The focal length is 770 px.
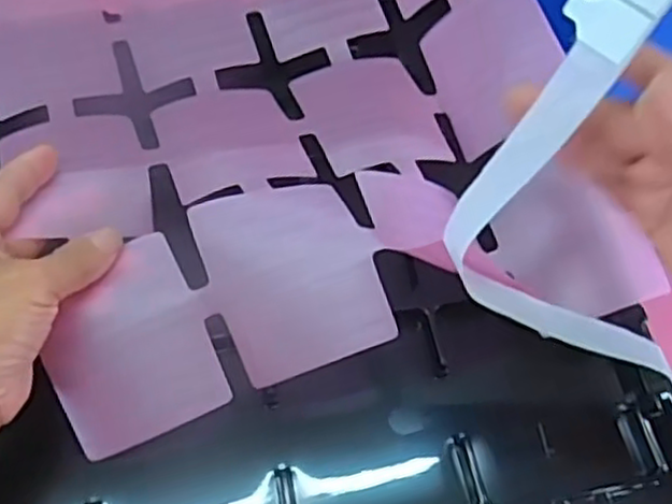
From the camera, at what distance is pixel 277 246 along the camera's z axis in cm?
34.8

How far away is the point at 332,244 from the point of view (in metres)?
0.344

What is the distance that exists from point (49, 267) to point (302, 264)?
10.8 centimetres

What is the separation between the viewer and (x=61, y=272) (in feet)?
1.062

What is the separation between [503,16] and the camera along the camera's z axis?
16.78 inches

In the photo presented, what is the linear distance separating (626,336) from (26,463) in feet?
0.929

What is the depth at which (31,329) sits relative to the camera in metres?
0.300

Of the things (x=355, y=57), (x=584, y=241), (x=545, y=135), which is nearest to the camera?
(x=545, y=135)

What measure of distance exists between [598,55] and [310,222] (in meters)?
0.142

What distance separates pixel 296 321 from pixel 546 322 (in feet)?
0.357

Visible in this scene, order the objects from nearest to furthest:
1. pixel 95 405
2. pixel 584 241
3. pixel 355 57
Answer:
pixel 95 405, pixel 584 241, pixel 355 57

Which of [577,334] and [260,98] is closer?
[577,334]

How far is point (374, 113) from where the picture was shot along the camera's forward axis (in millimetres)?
432

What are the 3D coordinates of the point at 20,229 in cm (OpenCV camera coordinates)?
(-14.6, -1.0, 35.0)

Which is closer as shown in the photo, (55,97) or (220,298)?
(220,298)

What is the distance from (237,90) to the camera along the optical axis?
1.442 feet

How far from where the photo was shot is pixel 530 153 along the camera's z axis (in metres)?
0.298

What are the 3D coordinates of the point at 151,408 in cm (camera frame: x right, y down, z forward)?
(-8.2, 6.9, 33.9)

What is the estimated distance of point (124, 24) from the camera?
456 millimetres

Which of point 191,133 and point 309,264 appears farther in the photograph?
point 191,133

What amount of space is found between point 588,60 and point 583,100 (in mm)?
14

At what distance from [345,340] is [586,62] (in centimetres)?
15.0

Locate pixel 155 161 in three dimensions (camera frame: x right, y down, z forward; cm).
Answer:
(-9.5, -4.7, 39.8)
